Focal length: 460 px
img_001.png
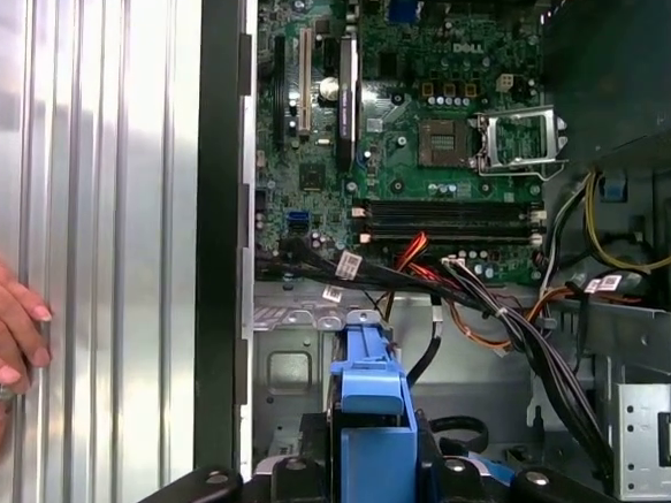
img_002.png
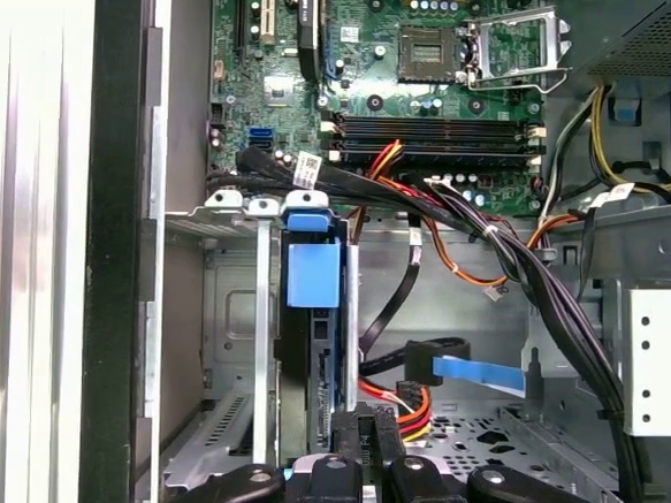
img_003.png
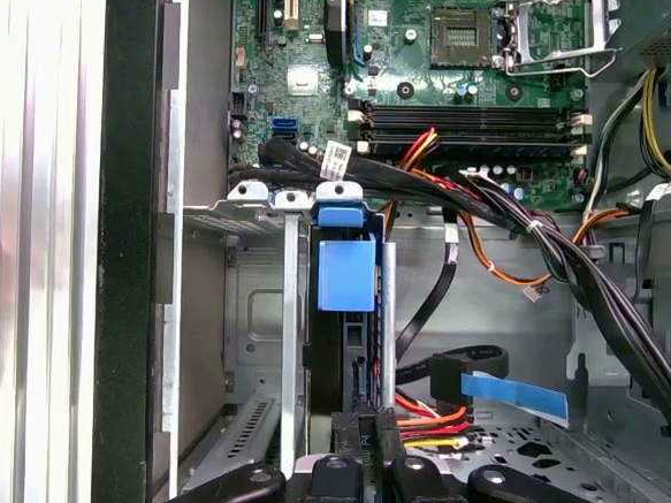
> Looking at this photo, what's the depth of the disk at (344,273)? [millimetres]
About 169 millimetres
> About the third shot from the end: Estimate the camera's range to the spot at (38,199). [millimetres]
About 385 millimetres
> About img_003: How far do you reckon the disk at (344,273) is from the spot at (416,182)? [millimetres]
About 92 millimetres
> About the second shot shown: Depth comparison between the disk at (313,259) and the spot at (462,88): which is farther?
The spot at (462,88)
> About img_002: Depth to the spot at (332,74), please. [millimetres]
About 325 millimetres
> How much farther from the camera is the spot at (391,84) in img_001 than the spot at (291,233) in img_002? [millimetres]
193 millimetres
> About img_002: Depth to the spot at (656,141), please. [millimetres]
About 348 millimetres
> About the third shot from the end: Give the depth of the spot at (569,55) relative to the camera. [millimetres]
About 359 millimetres
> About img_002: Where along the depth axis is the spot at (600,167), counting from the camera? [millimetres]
About 312 millimetres
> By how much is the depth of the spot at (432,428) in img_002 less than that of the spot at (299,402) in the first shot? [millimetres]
74 millimetres
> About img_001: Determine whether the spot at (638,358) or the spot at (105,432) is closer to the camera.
The spot at (638,358)
